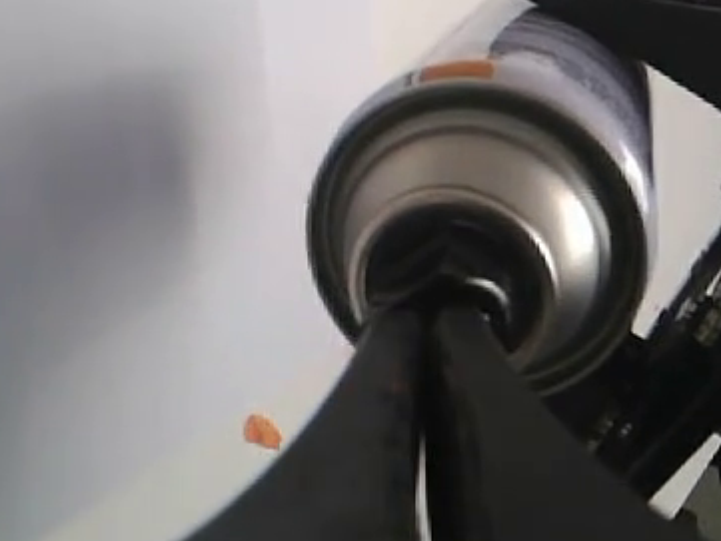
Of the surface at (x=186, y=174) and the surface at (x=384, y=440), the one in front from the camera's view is the surface at (x=384, y=440).
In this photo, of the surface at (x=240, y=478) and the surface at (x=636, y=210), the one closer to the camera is the surface at (x=636, y=210).
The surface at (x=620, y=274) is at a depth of 14.7 centimetres.
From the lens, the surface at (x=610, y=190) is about 14.2 centimetres away.
